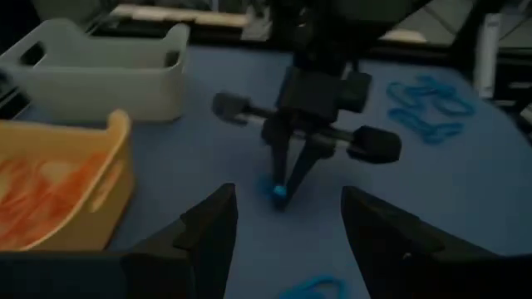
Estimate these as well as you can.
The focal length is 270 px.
<question>In which direction, left or right, would the orange basket seen at (78, 212) need to slide to be horizontally centred in this wrist-camera image?</question>
<answer>right</answer>
<question>does moving the orange basket seen at (78, 212) to the yellow basket seen at (37, 140) mean bringing it closer to the camera or farther from the camera?</question>
<answer>farther</answer>
<question>What vertical direction in the picture is the orange basket seen at (78, 212) from the yellow basket seen at (37, 140), up or down?</question>
<answer>down</answer>
<question>Which direction in the image should the yellow basket seen at (37, 140) move to be in line with the gripper? Say right or left.</question>
<answer>right</answer>
